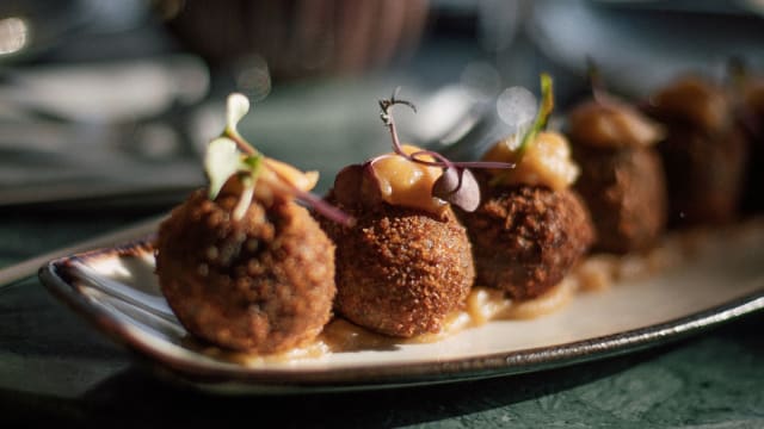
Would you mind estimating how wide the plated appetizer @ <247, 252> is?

Probably around 4.2 cm.

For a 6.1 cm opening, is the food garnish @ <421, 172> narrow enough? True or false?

true

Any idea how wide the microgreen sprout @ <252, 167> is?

About 1.5 cm, judging by the image.

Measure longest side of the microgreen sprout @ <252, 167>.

Estimated 3.7 cm.

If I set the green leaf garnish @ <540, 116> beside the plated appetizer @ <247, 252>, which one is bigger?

The plated appetizer is bigger in reality.

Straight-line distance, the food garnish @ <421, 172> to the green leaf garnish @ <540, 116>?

The distance is about 3.7 cm.

